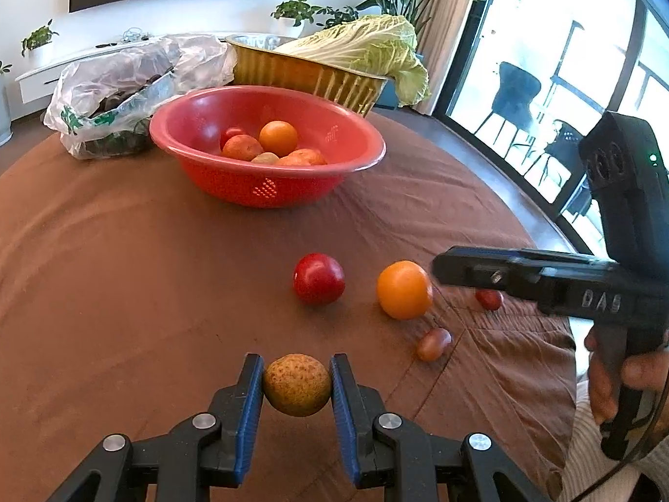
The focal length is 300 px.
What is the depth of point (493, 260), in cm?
13.2
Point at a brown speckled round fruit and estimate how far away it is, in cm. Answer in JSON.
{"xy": [296, 386], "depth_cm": 10.6}
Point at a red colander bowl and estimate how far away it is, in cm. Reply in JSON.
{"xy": [354, 136], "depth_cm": 25.2}
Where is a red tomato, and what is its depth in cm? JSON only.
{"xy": [318, 279], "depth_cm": 16.6}
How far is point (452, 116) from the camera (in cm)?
225.6
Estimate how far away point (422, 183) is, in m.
0.32
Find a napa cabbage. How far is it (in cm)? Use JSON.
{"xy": [369, 48], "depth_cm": 26.7}
